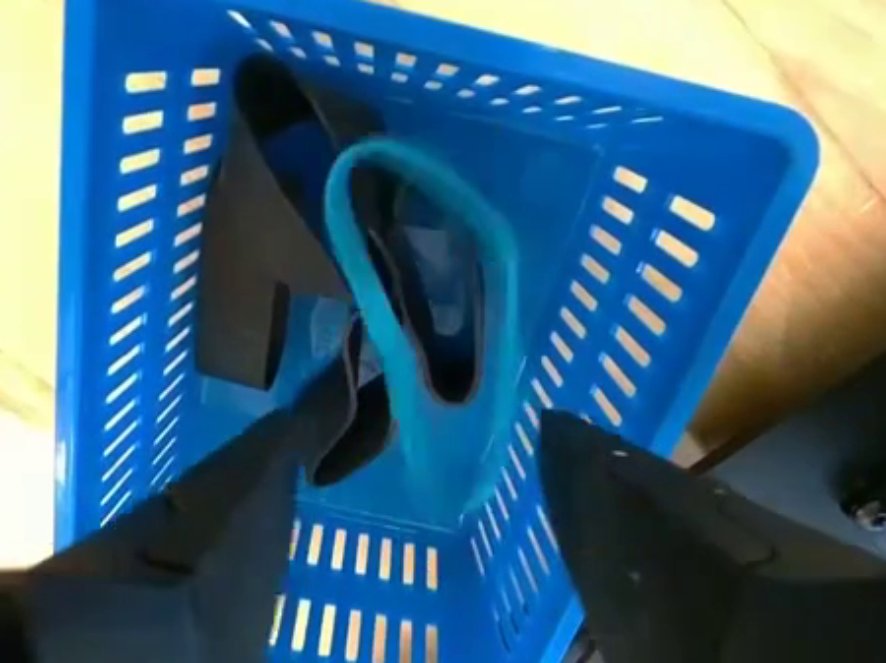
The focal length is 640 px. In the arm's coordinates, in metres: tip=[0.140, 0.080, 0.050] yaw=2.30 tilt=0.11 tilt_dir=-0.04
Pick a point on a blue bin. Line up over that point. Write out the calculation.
Blue bin: pixel (646, 172)
Going straight down, the gripper lands at: (426, 324)
Error right in the picture ≈ 0.044 m
Error up in the picture ≈ 0.037 m
Picture right, in the arm's axes = (cos(yaw), sin(yaw)) = (cos(2.30), sin(2.30)) = (-0.666, 0.746)
Picture up, in the arm's axes = (-sin(yaw), cos(yaw)) = (-0.746, -0.666)
Move = error right · picture right + error up · picture up = 0.044 · (-0.666, 0.746) + 0.037 · (-0.746, -0.666) = (-0.057, 0.008) m
New position = tip + move = (0.140, 0.080) + (-0.057, 0.008) = (0.083, 0.088) m
Length of the move = √((-0.057)² + 0.008²) = 0.058 m
Lined up already (within 0.02 m)? 0.058 ≥ 0.02, so no
